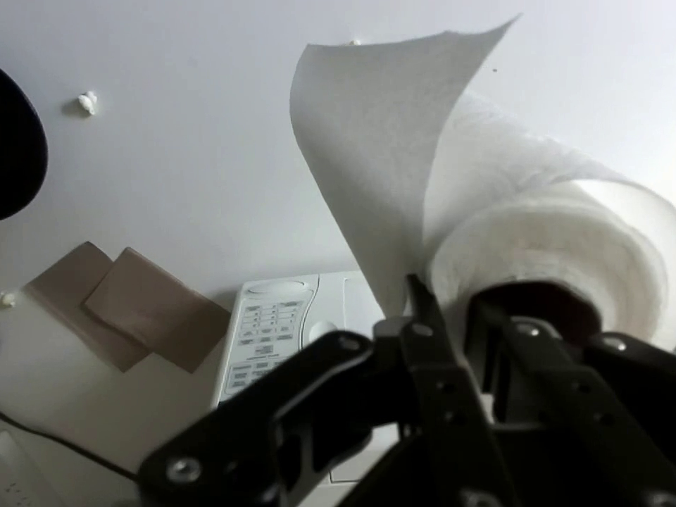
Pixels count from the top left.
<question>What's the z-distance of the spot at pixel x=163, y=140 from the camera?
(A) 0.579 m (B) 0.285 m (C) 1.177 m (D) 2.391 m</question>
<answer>(A) 0.579 m</answer>
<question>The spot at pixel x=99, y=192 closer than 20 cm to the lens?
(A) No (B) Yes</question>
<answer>(A) No</answer>
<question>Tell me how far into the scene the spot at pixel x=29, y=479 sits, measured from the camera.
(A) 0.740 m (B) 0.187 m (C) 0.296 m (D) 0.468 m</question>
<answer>(A) 0.740 m</answer>
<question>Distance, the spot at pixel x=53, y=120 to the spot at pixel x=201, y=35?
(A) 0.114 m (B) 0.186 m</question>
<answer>(B) 0.186 m</answer>
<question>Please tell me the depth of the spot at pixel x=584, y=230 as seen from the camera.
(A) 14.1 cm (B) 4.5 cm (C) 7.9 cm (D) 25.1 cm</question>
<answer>(A) 14.1 cm</answer>
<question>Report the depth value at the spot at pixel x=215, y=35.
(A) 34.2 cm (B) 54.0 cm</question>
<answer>(B) 54.0 cm</answer>
